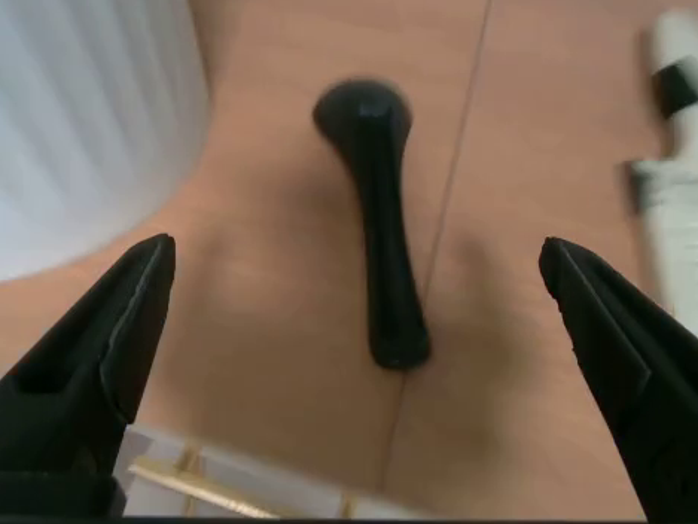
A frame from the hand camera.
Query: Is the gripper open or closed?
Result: The gripper is open.
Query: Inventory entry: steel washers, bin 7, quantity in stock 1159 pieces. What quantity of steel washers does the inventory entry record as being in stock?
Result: The entry records 1159 pieces in stock.
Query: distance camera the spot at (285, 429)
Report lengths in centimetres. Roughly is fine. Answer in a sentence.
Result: Along the camera's viewing axis, the spot at (285, 429) is 17 centimetres out.
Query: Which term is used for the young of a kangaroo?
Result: A joey.
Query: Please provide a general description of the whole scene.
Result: A glossy black object with a rounded, wider end lies on a brown, wood-coloured surface between two black gripper fingers. A ribbed white object is partly visible at the upper left, and a pale object with dark patches is at the right edge. Gold-coloured bars over a whitish area appear along the bottom.
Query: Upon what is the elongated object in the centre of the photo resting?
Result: The elongated object is resting on a brown, wood-coloured surface.
